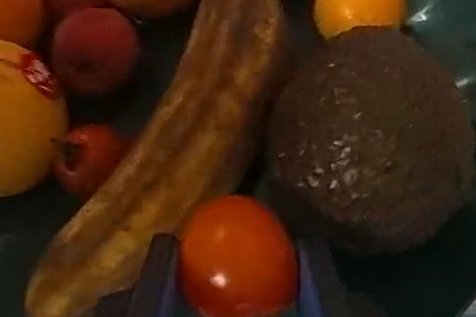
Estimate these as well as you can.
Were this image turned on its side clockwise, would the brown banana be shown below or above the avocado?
above
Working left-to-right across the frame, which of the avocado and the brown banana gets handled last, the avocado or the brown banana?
the avocado
